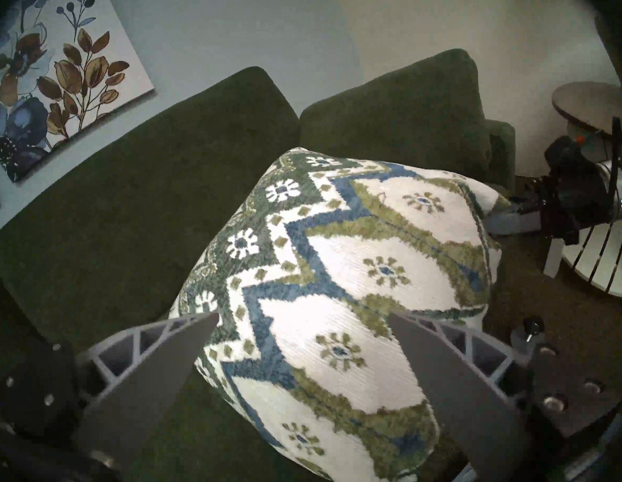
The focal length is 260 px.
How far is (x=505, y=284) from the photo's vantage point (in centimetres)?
88.6

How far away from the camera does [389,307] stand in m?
0.213

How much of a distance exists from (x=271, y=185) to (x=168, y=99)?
2.995 feet

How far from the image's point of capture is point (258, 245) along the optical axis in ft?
0.899

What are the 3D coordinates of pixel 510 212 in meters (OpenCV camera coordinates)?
(0.242, -0.035, 0.289)

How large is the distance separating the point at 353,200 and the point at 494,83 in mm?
1405

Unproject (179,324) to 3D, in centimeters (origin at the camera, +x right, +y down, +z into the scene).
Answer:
(-4.6, 2.9, 8.5)

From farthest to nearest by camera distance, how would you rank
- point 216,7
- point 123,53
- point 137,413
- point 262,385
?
1. point 216,7
2. point 123,53
3. point 262,385
4. point 137,413

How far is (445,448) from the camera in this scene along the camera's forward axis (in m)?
0.594

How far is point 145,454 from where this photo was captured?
12.56 inches

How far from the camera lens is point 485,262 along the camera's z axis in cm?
25.6

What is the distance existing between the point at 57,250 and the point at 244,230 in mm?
569

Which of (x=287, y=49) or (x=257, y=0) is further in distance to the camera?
(x=287, y=49)

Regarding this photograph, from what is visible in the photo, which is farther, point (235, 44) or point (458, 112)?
point (235, 44)

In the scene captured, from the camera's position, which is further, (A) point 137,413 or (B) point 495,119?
(B) point 495,119

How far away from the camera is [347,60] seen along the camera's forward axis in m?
1.463

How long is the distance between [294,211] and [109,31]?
1.071 metres

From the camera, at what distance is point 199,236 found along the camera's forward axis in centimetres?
67.0

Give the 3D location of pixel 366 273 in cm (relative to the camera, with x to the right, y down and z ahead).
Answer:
(4.9, 2.9, 22.7)

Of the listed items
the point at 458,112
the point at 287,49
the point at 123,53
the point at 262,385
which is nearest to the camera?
the point at 262,385

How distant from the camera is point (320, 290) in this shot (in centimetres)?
22.7

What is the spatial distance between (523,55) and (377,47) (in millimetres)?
787

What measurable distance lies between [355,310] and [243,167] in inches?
24.75
